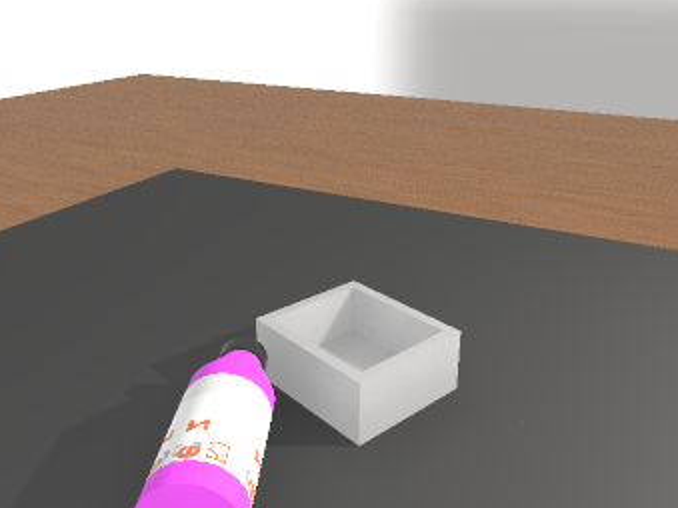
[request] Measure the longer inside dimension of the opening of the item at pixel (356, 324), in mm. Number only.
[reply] 85
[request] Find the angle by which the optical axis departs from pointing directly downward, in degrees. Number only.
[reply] 67
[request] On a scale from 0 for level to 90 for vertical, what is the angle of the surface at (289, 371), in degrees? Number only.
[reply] 90
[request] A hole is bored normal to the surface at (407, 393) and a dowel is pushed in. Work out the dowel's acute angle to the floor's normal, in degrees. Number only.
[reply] 90
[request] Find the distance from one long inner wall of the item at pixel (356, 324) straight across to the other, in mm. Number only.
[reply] 72
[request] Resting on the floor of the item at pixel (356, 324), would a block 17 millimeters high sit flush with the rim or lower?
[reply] yes
